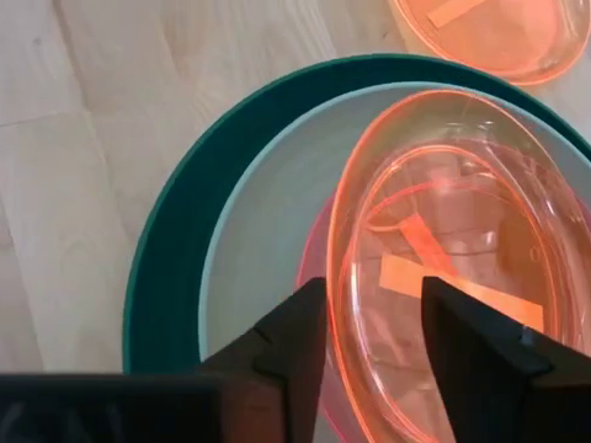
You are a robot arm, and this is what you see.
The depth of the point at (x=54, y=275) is 20 cm.
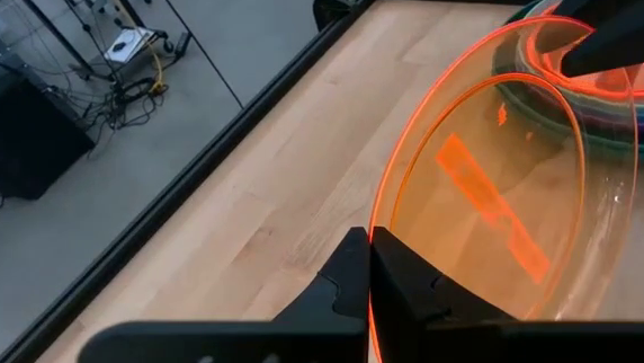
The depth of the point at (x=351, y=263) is 8 cm.
